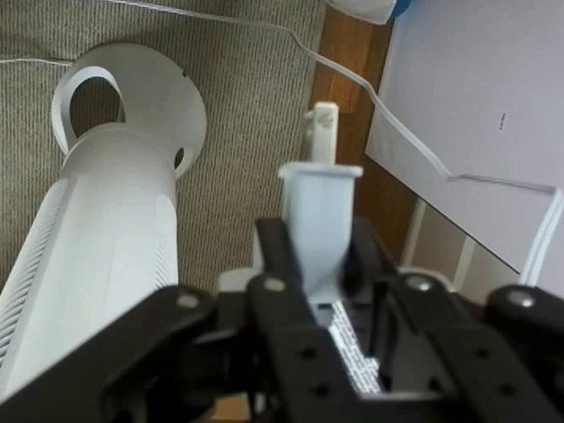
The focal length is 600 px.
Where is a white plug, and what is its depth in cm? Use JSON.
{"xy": [318, 201], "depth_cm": 15.4}
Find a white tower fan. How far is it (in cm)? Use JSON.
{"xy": [104, 231], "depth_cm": 49.7}
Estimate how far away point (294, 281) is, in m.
0.13
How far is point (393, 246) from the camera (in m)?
1.21
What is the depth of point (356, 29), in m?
1.06
